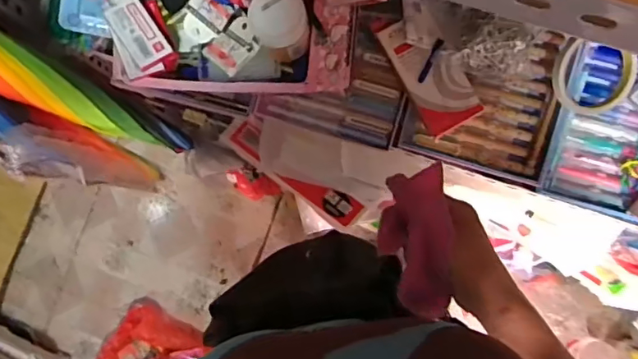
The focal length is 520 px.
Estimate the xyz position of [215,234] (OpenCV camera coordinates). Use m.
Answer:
(-0.292, 0.155, 1.479)

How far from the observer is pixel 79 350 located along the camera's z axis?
1465 millimetres

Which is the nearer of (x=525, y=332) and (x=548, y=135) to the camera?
(x=525, y=332)

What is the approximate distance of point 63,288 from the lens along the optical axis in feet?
4.902

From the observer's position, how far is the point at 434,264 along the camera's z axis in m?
0.445

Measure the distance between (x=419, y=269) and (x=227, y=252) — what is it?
1.088m

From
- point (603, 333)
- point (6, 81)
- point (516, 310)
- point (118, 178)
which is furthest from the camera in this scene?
point (603, 333)

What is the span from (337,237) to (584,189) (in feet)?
0.962

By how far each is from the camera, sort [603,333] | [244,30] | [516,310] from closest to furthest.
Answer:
[516,310] < [244,30] < [603,333]

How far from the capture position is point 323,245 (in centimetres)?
59.6

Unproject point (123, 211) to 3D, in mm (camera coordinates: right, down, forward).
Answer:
(-546, 89, 1467)

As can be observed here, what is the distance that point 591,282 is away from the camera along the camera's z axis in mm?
818

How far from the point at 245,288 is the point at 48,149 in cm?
29.6

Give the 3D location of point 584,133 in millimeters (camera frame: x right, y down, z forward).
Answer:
(304, -53, 591)

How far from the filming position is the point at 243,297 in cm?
56.5

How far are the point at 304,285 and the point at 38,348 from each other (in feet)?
3.967

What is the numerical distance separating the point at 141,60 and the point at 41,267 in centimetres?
121.1

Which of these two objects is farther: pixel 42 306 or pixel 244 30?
pixel 42 306

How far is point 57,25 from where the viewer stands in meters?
0.591

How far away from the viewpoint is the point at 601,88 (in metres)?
0.570

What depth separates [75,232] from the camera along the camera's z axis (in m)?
1.504

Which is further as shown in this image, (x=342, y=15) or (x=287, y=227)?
(x=287, y=227)

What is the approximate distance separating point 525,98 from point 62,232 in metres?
1.353
